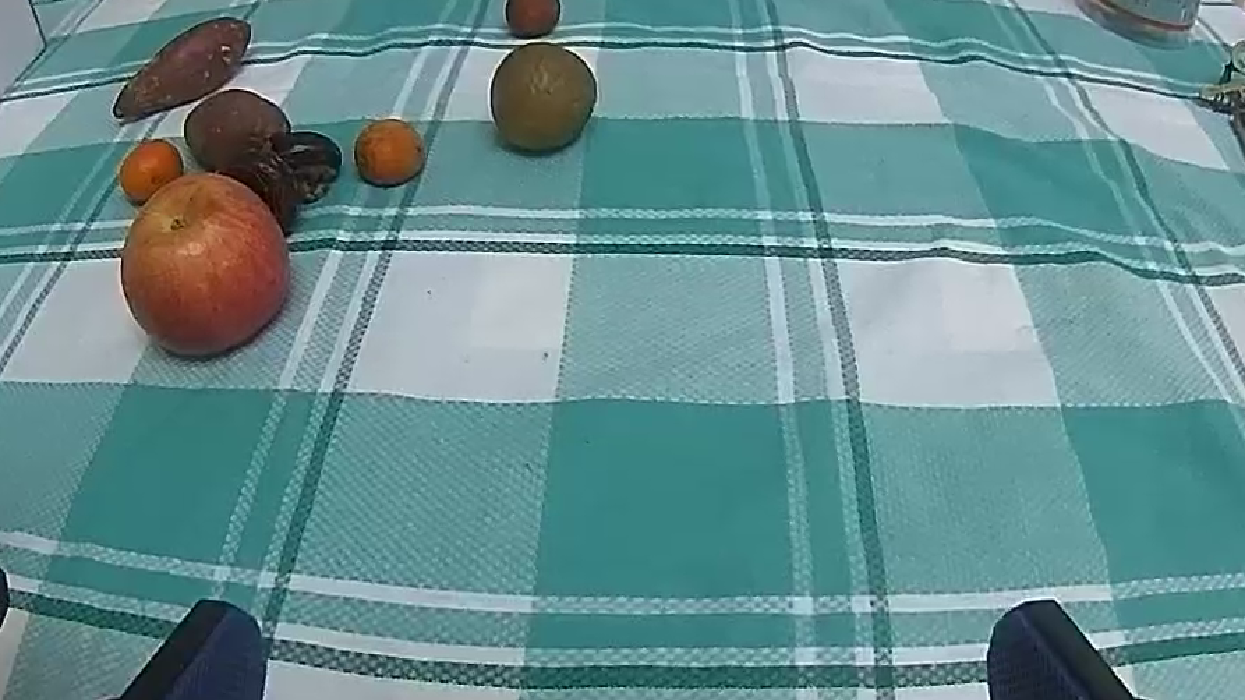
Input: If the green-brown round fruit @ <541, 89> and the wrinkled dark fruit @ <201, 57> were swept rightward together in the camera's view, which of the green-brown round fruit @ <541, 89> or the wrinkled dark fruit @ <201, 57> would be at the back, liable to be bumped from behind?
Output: The wrinkled dark fruit.
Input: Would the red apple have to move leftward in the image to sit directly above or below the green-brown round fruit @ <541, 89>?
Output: No.
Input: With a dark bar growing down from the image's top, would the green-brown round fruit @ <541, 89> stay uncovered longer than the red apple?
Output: No.
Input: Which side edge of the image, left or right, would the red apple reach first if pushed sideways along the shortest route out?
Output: Left.
